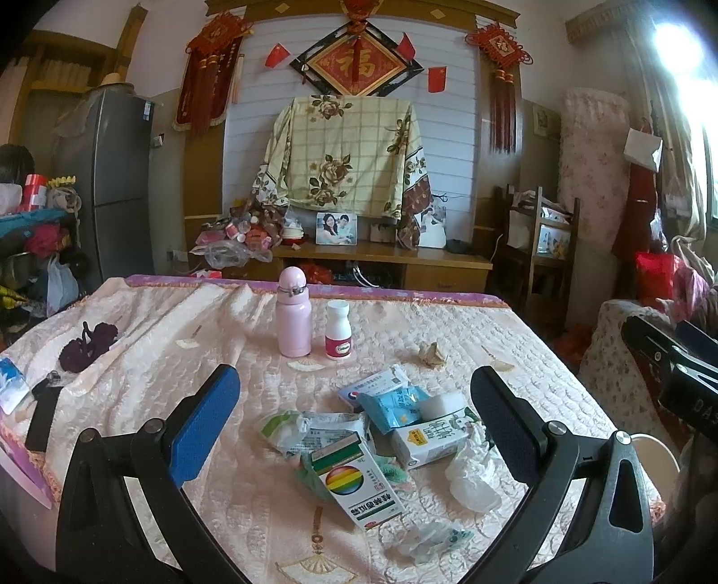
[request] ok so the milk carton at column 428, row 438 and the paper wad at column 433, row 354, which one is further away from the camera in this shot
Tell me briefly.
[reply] That's the paper wad.
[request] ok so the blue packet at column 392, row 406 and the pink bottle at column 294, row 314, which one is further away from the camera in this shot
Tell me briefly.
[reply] That's the pink bottle.
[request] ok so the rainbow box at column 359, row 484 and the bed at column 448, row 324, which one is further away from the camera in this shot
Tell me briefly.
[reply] That's the bed.
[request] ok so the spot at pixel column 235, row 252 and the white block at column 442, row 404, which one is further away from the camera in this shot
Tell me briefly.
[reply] That's the spot at pixel column 235, row 252.
